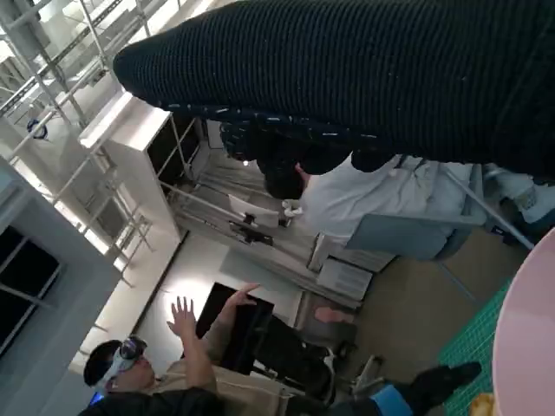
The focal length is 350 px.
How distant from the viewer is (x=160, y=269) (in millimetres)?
4564

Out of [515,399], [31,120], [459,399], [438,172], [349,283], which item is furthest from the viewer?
[349,283]

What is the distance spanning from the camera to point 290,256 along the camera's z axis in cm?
445.8

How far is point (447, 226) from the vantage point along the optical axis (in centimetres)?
125.0

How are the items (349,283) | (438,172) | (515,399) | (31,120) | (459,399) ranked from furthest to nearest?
1. (349,283)
2. (31,120)
3. (438,172)
4. (459,399)
5. (515,399)

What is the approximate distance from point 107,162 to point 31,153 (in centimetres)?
97.4

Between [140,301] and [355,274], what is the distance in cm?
267.4

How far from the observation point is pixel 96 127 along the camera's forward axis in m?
2.638

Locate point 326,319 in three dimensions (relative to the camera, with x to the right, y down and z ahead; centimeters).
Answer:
(58.7, 132.6, 410.0)

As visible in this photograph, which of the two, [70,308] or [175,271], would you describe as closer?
[70,308]

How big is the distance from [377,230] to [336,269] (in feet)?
9.263

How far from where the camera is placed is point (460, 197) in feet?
4.266

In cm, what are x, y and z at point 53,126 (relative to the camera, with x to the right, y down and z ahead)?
(-160.6, -57.5, 249.7)

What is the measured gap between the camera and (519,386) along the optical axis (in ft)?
0.867

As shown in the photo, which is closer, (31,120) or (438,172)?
(438,172)

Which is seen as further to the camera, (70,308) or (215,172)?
(215,172)

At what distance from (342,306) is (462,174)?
321.4cm

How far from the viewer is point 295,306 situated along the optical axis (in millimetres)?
4468

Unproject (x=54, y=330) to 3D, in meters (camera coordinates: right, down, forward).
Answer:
(-1.939, 1.081, 3.027)

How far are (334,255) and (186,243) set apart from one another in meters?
2.031

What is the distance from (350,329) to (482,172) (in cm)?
301.9

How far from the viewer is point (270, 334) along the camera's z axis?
2755mm

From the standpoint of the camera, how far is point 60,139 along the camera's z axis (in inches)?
100.94
